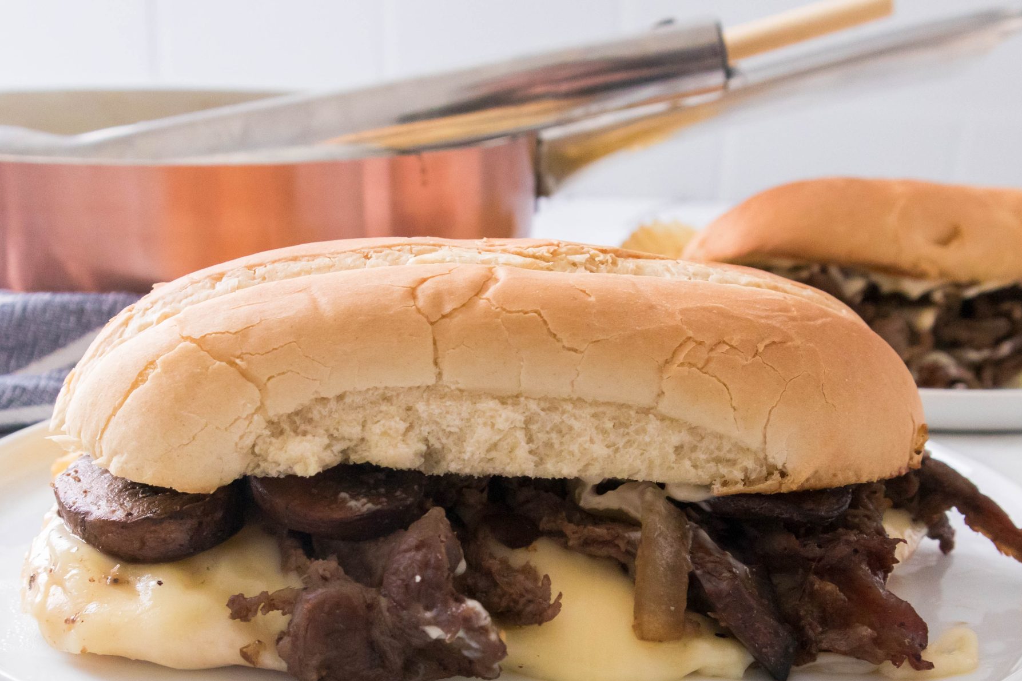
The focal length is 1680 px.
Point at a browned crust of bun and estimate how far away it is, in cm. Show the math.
Location: (492, 373)
Opposite edges: (76, 367), (908, 379)
Size in pixels = sqrt((908 - 76)^2 + (379 - 367)^2) = 832 px
Actual size: about 15.7 cm
Distance from the camera = focal length * actual size / size in pixels = 1680 * 15.7 / 832 = 31.7 cm
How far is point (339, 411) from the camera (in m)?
0.32
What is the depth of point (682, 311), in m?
0.32
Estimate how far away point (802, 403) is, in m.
0.32
